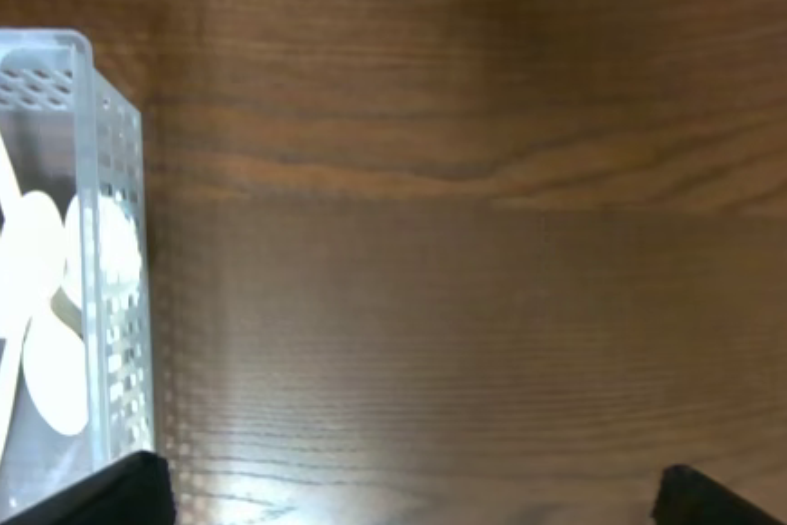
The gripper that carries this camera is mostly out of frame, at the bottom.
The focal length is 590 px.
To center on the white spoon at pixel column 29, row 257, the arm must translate left.
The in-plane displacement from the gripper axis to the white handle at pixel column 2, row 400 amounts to 225mm left and 117mm down.
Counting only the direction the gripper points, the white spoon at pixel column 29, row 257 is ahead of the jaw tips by 217mm.
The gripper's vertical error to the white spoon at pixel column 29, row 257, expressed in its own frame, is 42mm down.
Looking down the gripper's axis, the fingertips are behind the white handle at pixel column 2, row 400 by 192mm.
